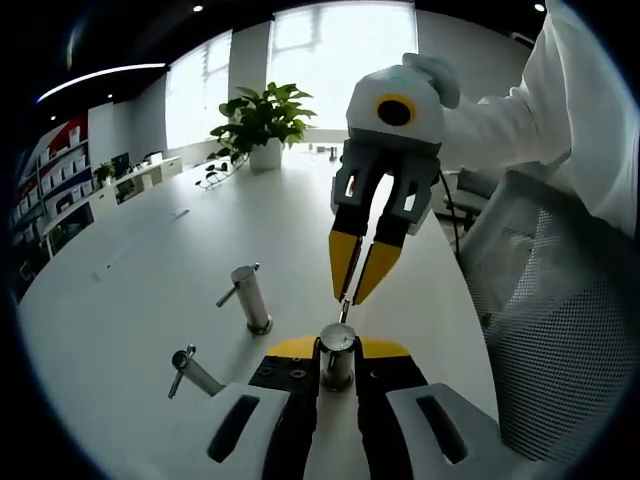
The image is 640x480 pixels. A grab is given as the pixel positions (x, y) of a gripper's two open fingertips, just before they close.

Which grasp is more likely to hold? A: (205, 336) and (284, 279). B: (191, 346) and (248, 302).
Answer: A

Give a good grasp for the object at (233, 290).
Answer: [[223, 290], [276, 322]]

